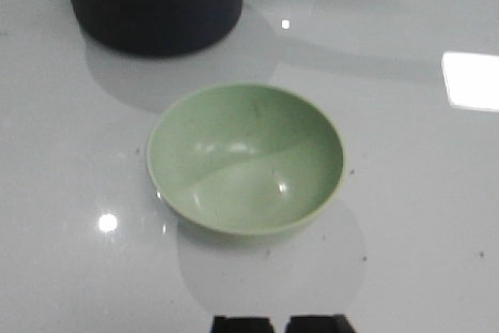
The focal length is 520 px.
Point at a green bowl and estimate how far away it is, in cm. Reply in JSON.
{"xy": [246, 156], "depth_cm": 42.9}
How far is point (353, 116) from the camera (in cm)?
46.5
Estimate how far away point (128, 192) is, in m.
0.401
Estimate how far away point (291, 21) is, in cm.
53.3
